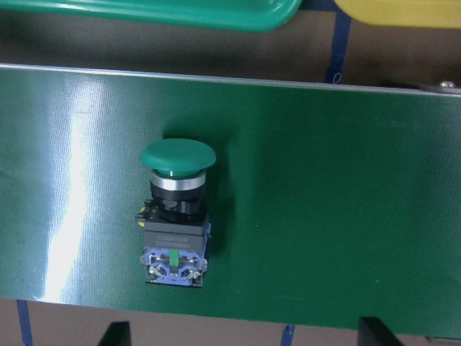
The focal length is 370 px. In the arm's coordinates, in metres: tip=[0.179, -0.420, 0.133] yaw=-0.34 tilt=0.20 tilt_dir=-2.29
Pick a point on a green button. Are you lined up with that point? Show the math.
Green button: pixel (176, 157)
Where the gripper would land: (242, 253)
Gap right in the picture ≈ -0.033 m
Gap up in the picture ≈ 0.066 m
Picture right, in the arm's axes = (cos(yaw), sin(yaw)) = (cos(-0.34), sin(-0.34)) = (0.943, -0.333)
Picture up, in the arm's axes = (-sin(yaw), cos(yaw)) = (0.333, 0.943)
Move = gap right × picture right + gap up × picture up = -0.033 × (0.943, -0.333) + 0.066 × (0.333, 0.943) = (-0.009, 0.073) m
New position = tip + move = (0.179, -0.420) + (-0.009, 0.073) = (0.170, -0.347) m
Length of the move = √((-0.009)² + 0.073²) = 0.074 m
Lined up (within 0.02 m)? 0.074 ≥ 0.02, so no
